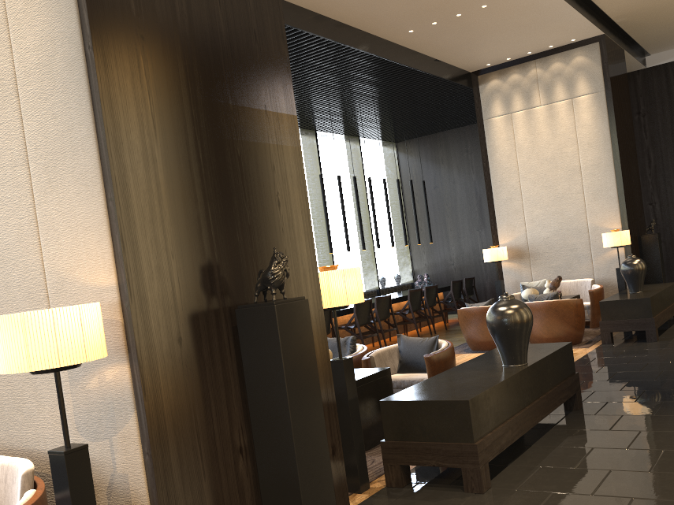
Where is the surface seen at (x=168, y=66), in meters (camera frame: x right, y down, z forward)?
(-0.73, -0.81, 3.11)

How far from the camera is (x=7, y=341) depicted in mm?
2455

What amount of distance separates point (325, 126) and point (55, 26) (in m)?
10.1

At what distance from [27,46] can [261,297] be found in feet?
4.89

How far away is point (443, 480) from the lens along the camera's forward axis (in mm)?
4030

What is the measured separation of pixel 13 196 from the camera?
10.6ft

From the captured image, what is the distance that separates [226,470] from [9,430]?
113 cm

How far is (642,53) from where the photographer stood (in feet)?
40.7

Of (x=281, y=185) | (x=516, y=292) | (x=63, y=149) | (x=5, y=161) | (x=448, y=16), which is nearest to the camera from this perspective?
(x=63, y=149)

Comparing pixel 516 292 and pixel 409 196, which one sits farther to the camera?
pixel 409 196

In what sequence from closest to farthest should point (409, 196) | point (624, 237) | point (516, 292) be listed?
point (624, 237) < point (516, 292) < point (409, 196)

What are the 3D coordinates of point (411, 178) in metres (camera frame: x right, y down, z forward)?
(1.66, -1.63, 15.49)

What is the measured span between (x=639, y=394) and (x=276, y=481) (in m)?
3.58

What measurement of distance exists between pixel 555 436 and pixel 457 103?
876cm

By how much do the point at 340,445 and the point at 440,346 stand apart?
228 centimetres

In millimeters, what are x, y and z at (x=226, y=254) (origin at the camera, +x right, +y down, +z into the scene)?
(-509, 9, 3247)

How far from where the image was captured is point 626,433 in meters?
4.44

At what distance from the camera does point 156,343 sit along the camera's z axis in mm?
2851

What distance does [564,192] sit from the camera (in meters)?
10.6

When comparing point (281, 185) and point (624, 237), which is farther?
point (624, 237)

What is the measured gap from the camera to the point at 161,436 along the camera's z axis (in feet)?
9.22

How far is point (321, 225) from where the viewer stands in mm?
13073
